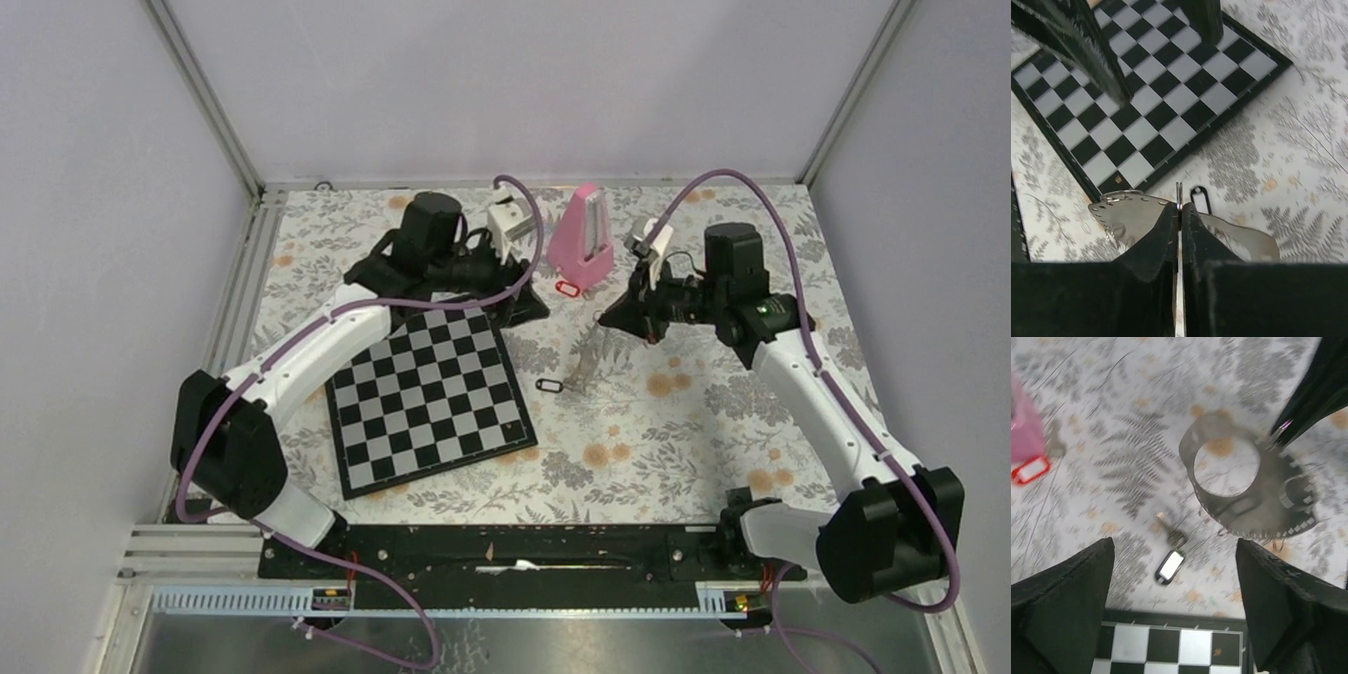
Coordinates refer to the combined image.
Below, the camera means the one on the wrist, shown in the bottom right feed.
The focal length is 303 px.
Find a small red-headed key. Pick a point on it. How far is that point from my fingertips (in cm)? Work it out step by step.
Where the fingertips would meet: pixel (1172, 546), depth ≈ 14.9 cm
Small red-headed key: pixel (1030, 469), depth ≈ 36.3 cm
Ahead = object depth − fingertip depth = 36.3 − 14.9 = 21.4 cm
Right of the fingertips ≈ -17.5 cm
Down from the fingertips ≈ -6.5 cm
Total distance = √(ahead² + right² + down²) = √(21.4² + (-17.5)² + (-6.5)²) = 28.4 cm
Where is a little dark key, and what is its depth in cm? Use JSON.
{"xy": [1170, 563], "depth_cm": 36.8}
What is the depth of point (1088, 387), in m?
0.413
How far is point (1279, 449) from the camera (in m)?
0.193
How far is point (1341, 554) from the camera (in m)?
0.422
